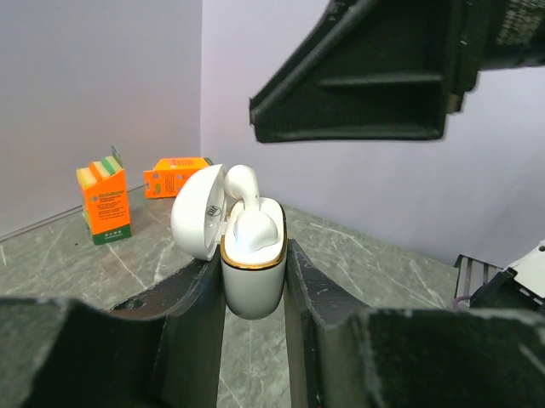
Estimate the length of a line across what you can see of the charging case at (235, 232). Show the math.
Physical size ≈ 5.1 cm
Edge pixels: (190, 177), (282, 290)
Apparent size = sqrt((282 - 190)^2 + (290 - 177)^2) = 146 px
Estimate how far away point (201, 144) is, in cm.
95.8
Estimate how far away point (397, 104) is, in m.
0.143
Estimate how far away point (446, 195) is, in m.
0.661
